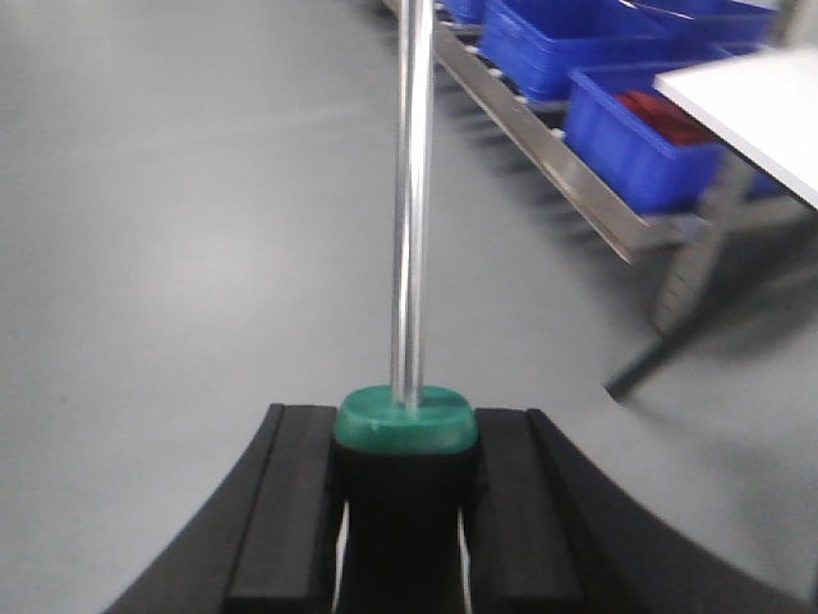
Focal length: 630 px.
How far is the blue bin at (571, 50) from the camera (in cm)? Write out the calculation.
True size ≈ 49.7 cm
Edge pixels: (479, 50), (667, 50)
Size in pixels = 667 - 479 = 188 px
Depth = focal length · true size / size in pixels = 630 · 49.7 / 188 = 166.5 cm
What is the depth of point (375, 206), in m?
1.929
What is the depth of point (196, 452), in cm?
133.6
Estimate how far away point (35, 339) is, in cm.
153.0
